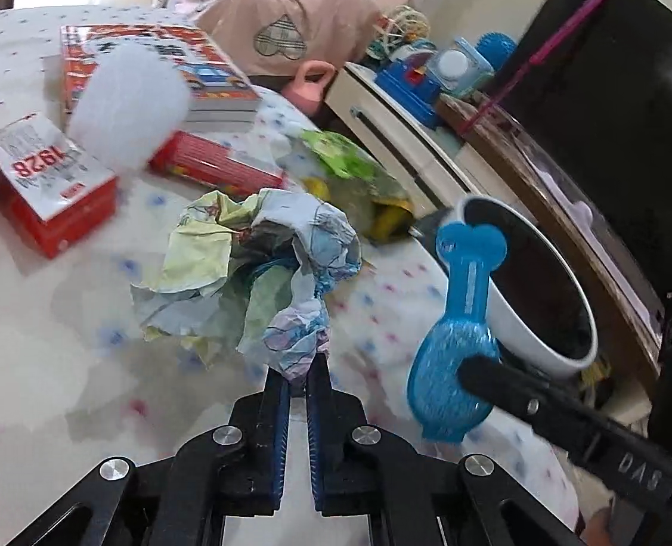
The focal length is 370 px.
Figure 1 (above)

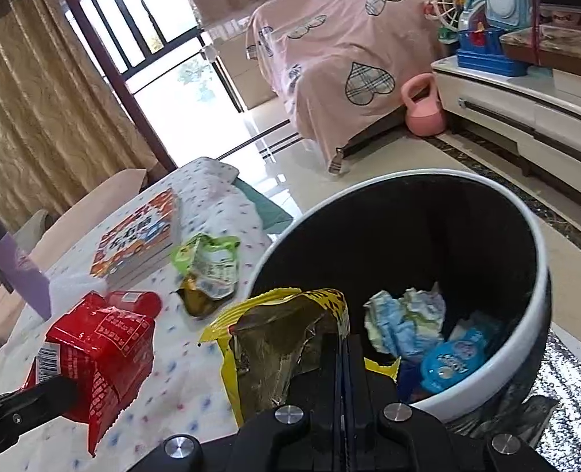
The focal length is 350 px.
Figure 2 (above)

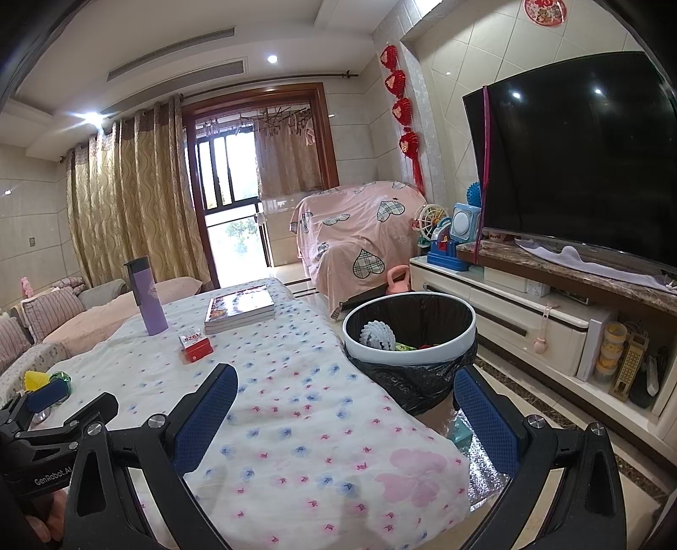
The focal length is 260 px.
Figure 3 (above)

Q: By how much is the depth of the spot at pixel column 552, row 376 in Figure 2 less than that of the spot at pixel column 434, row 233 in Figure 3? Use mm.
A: 1122 millimeters
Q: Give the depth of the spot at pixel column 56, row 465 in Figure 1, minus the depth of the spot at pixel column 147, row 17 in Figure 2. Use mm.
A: -2844 millimeters
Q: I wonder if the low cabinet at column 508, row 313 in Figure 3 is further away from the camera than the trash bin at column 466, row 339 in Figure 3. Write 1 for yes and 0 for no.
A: 1
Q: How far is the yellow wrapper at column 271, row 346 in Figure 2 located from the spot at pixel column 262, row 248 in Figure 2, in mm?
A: approx. 268 millimeters
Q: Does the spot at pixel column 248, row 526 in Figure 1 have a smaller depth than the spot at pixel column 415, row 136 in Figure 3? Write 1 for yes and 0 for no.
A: 1
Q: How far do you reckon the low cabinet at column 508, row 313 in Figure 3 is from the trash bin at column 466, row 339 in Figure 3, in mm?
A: approx. 729 millimeters
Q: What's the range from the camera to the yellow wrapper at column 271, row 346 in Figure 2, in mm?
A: approx. 115 millimeters
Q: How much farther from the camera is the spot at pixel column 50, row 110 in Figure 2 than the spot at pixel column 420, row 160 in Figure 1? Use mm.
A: 780 millimeters
